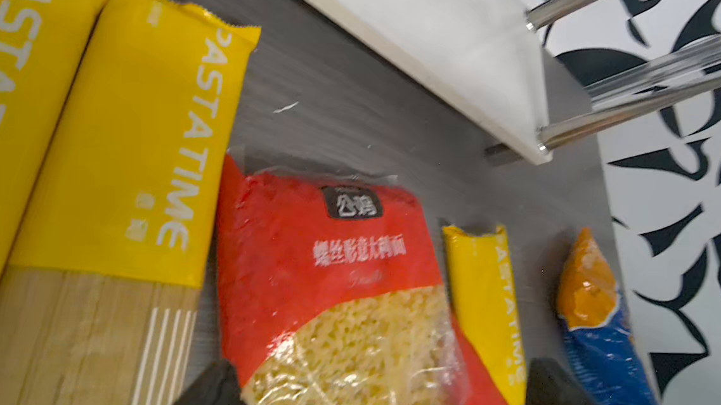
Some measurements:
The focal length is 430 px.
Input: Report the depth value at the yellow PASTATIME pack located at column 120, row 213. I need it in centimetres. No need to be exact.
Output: About 19 cm.
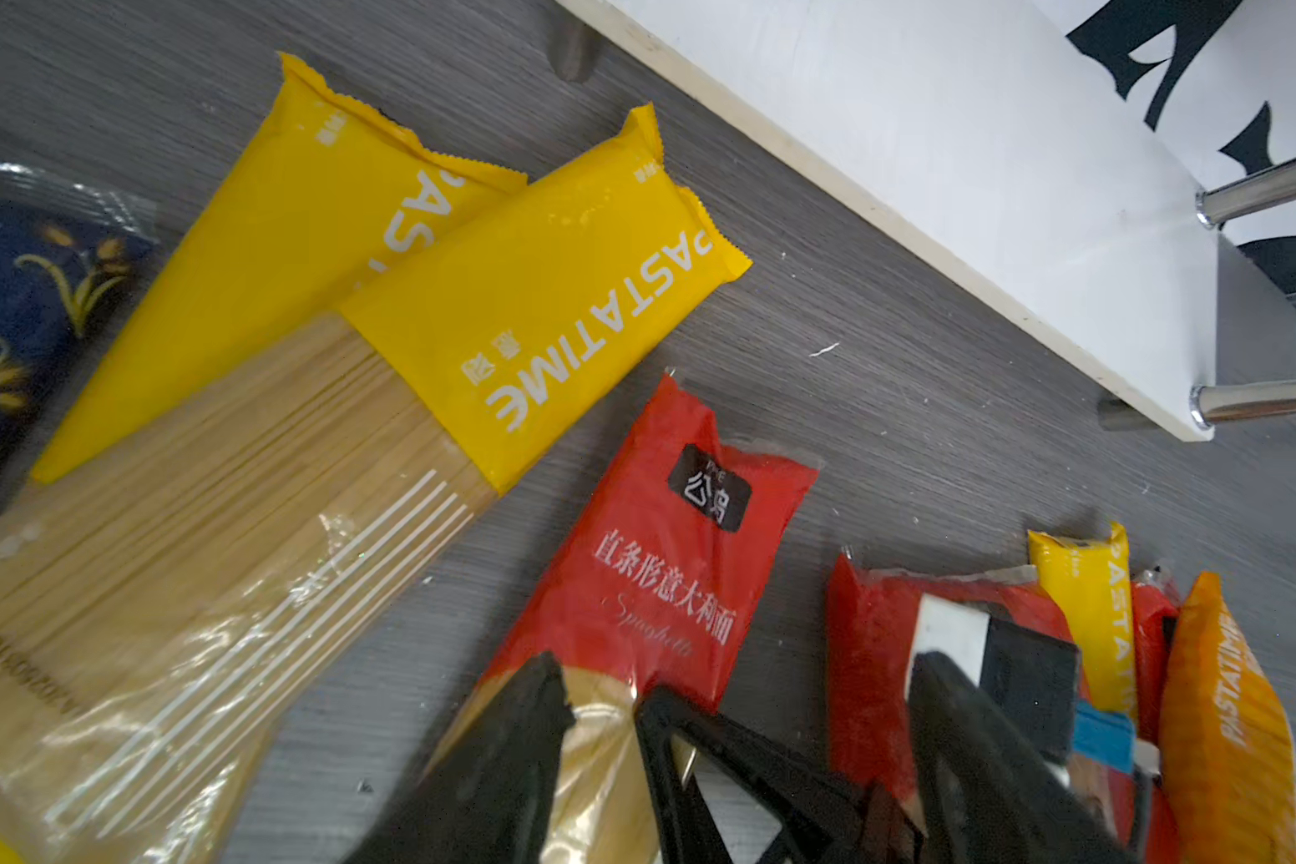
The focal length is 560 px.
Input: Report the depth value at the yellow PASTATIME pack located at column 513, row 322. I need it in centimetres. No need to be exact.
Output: About 21 cm.
